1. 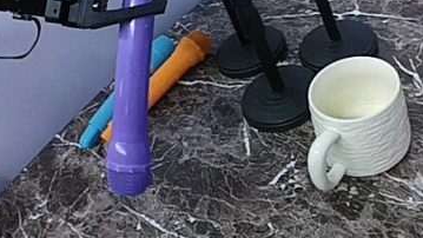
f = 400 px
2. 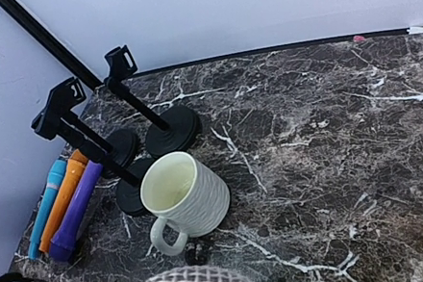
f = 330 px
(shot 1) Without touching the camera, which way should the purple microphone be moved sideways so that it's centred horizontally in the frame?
right
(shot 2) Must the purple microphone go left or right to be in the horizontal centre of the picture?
right
